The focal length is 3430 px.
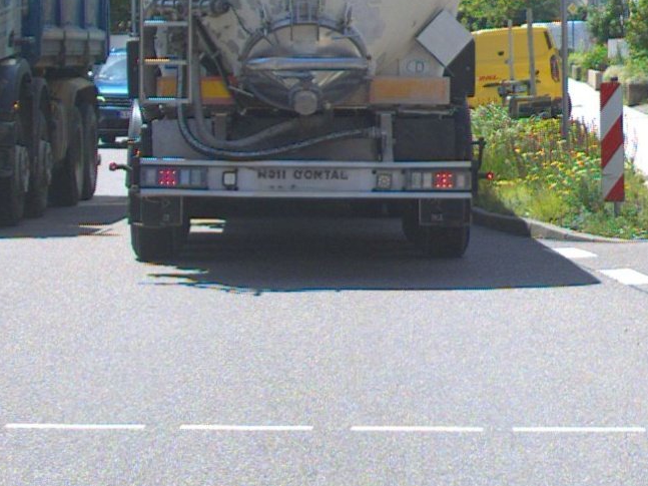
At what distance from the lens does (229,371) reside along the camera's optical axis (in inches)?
657

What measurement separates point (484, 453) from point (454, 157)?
9.90m

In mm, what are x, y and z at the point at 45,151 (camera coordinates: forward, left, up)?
(31389, 2529, 827)

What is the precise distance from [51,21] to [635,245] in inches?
319

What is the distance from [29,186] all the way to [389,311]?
11902mm

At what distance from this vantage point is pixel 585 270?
23886 mm

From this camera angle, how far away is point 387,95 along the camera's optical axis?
77.4ft

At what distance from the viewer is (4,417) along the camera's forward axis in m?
14.7

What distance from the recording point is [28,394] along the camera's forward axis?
1558cm

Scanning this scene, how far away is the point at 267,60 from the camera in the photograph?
76.4 ft

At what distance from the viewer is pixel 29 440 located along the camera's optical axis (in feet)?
45.2

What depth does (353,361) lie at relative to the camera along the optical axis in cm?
1728

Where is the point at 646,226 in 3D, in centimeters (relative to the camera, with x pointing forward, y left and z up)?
(2845, -268, 13)

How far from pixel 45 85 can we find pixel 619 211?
18.8 feet

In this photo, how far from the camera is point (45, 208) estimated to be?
3180 centimetres

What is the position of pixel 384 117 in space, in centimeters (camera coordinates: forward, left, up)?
(2368, -41, 86)
